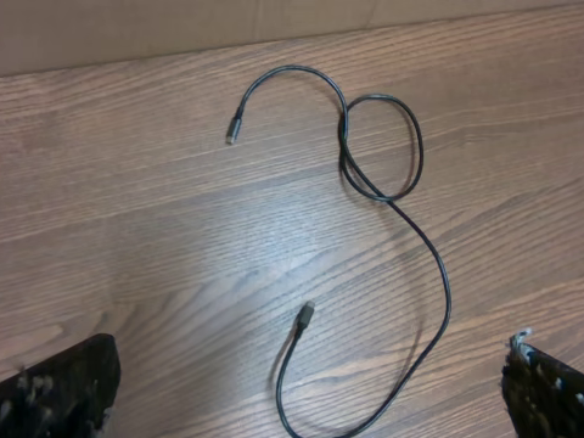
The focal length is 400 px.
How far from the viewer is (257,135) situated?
1.463 feet

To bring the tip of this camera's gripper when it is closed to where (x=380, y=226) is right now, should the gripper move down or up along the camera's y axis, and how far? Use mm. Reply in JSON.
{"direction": "up", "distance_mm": 25}

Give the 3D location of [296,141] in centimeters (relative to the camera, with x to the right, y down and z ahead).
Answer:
(0.6, -8.8, 45.2)

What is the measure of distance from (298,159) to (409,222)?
0.146 metres

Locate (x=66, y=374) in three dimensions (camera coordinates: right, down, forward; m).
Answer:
(-0.043, 0.030, 0.078)

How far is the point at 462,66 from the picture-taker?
1.680 ft

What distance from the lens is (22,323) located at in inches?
14.68

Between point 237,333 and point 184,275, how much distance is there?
0.261 feet

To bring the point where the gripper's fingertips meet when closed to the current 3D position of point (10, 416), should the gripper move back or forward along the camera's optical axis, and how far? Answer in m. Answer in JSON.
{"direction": "back", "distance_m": 0.029}

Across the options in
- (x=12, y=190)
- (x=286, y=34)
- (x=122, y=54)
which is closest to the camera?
(x=12, y=190)

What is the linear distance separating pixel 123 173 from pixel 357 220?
9.92 inches

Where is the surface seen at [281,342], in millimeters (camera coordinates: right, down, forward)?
(-10, 126, 405)

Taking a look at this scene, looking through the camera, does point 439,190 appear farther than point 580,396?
Yes

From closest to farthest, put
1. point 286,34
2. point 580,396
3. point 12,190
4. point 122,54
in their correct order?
point 580,396
point 12,190
point 122,54
point 286,34

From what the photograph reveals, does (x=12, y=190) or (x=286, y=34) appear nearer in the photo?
(x=12, y=190)

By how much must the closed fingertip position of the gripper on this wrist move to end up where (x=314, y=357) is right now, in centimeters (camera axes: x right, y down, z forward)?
(1.9, 10.9, 31.2)

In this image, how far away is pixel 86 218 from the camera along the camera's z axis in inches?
15.75

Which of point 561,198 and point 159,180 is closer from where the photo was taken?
point 159,180

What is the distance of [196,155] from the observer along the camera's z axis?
1.412ft

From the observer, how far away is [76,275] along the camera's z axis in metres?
0.388

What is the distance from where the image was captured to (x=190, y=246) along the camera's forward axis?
410mm

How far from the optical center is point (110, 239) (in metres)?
0.400

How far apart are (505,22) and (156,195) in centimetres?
52.5

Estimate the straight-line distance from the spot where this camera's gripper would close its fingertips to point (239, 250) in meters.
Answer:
0.327

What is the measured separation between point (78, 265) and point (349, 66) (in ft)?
1.223

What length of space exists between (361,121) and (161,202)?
0.809ft

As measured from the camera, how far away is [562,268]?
476mm
